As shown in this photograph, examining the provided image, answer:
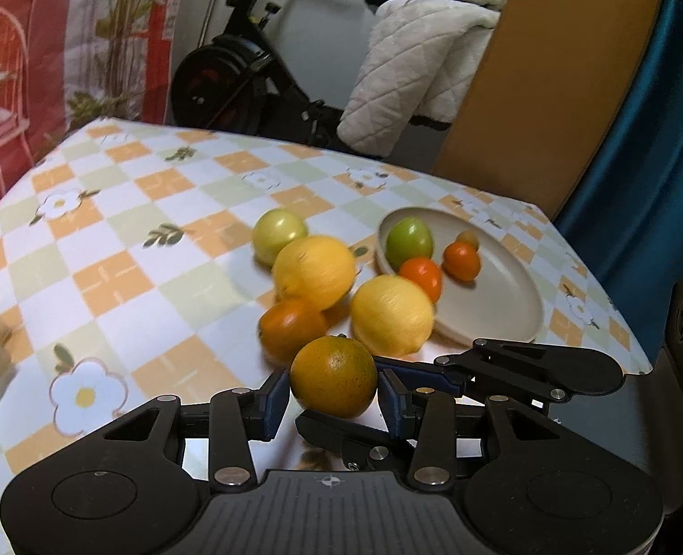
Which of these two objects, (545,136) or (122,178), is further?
(545,136)

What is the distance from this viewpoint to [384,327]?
216 mm

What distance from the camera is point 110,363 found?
0.18m

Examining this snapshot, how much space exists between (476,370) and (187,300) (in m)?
0.20

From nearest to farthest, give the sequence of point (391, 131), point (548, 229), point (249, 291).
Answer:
point (249, 291)
point (548, 229)
point (391, 131)

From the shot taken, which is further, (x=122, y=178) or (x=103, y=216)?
(x=122, y=178)

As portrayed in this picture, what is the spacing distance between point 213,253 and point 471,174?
0.62 m

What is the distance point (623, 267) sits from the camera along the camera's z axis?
0.53m

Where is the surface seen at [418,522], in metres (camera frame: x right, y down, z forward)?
(0.014, 0.041, 0.046)

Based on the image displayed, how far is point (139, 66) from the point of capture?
0.71 metres

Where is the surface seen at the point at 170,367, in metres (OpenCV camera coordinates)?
(-0.108, 0.056, 0.191)

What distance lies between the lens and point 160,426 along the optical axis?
2.92 inches

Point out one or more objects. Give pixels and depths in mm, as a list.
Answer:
- exercise bike [249,76]: 981 mm
- white quilt [412,66]: 694 mm
- checked flower cloth [136,243]: 254 mm
- pale green fruit [279,230]: 258 mm
- wooden board [535,98]: 541 mm
- beige plate [499,280]: 359 mm

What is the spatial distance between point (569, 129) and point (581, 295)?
1.244 ft

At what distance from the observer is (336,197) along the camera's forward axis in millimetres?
398

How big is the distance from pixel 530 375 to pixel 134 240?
1.007 feet

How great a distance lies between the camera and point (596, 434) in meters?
0.10

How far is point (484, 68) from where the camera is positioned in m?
0.55
